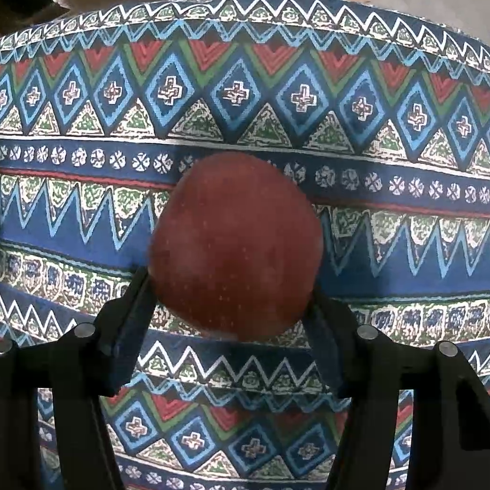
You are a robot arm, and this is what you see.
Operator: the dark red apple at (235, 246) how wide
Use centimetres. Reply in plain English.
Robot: Approximately 5.5 cm.
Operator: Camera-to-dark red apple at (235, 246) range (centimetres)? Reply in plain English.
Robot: 8.3 cm from the camera.
